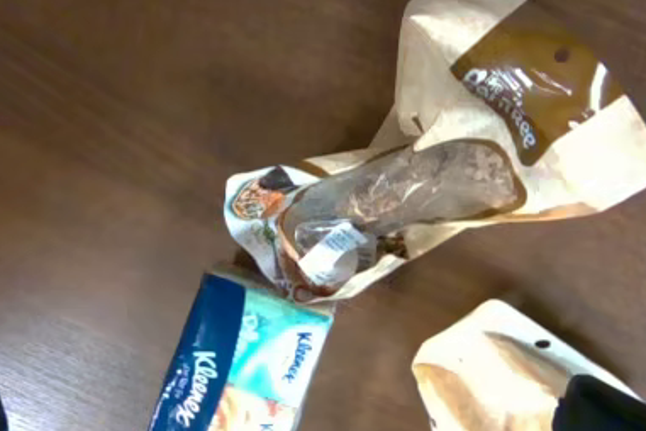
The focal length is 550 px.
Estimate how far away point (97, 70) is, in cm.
35.5
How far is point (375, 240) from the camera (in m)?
0.298
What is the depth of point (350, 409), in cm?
34.1
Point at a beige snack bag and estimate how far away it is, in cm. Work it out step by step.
Pixel: (516, 143)
Endpoints: (269, 275), (590, 51)
Apparent span = √((590 - 269)² + (275 - 51)²) = 391 px
Actual span ≈ 20.1 cm
Distance from the camera = focal length · actual span / apparent span = 550 · 20.1 / 391 = 28.3 cm
